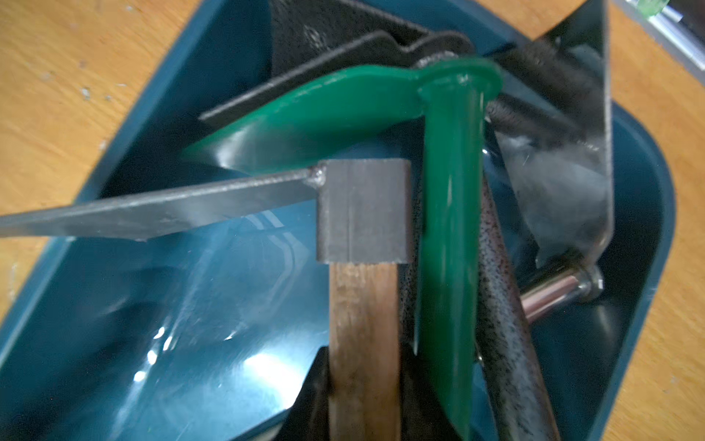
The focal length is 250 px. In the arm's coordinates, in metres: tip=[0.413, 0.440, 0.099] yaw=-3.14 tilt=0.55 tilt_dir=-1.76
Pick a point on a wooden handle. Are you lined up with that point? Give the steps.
Wooden handle: at (363, 357)
Where the gripper would land: (358, 359)
Offset right in the image: about -0.002 m
Offset up in the image: about 0.013 m
Image right, in the arm's axes = (cos(yaw), sin(yaw)) = (cos(-3.14), sin(-3.14)) = (-1.000, -0.002)
Image up, in the arm's axes = (-sin(yaw), cos(yaw)) = (0.002, -1.000)
Move = offset right * image right + offset up * image up = -0.002 * (-1.000, -0.002) + 0.013 * (0.002, -1.000) = (0.002, -0.013) m
Goal = tip + move = (0.413, 0.440) + (0.002, -0.013) = (0.415, 0.427) m
Distance to move = sqrt(0.002^2 + (-0.013)^2) = 0.013 m
Lined up (within 0.02 m)? 0.013 < 0.02, so yes
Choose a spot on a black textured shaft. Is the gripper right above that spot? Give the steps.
Black textured shaft: at (525, 420)
Where the gripper would land: (358, 359)
Offset right in the image: about 0.057 m
Offset up in the image: about -0.016 m
Image right, in the arm's axes = (cos(yaw), sin(yaw)) = (cos(-3.14), sin(-3.14)) = (-1.000, -0.002)
Image up, in the arm's axes = (-sin(yaw), cos(yaw)) = (0.002, -1.000)
Move = offset right * image right + offset up * image up = 0.057 * (-1.000, -0.002) + (-0.016) * (0.002, -1.000) = (-0.057, 0.016) m
Goal = tip + move = (0.413, 0.440) + (-0.057, 0.016) = (0.356, 0.456) m
Distance to move = sqrt((-0.057)^2 + 0.016^2) = 0.059 m
Lined up (within 0.02 m)? 0.059 >= 0.02, so no
